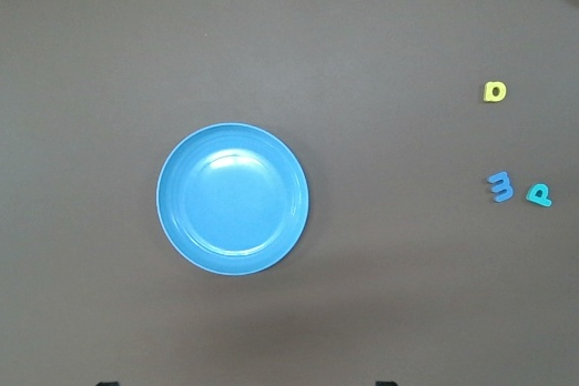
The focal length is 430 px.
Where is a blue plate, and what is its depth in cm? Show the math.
Pixel: (232, 185)
Edge pixels: (156, 199), (307, 199)
Span in the image = 307 - 156 = 151 px
Physical span ≈ 19.5 cm
Distance = focal length * physical span / span in the image = 430 * 19.5 / 151 = 55.5 cm
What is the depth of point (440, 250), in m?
0.58
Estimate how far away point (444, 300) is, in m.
0.59
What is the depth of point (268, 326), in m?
0.60
